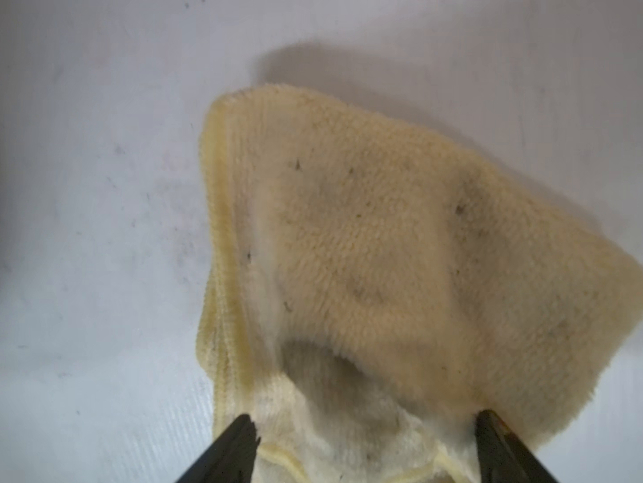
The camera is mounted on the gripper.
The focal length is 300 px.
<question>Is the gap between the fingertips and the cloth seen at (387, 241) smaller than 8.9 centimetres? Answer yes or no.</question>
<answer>yes</answer>
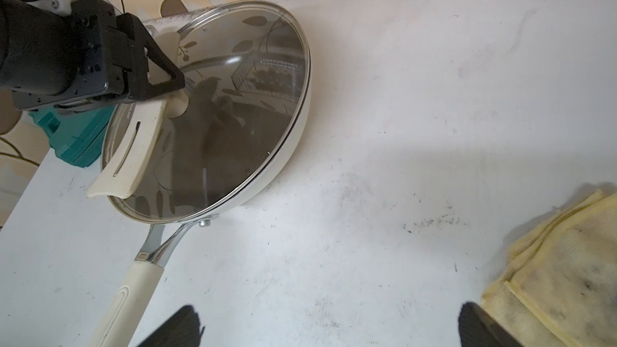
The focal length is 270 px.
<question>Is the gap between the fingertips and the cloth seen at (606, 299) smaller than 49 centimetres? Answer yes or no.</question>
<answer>yes</answer>
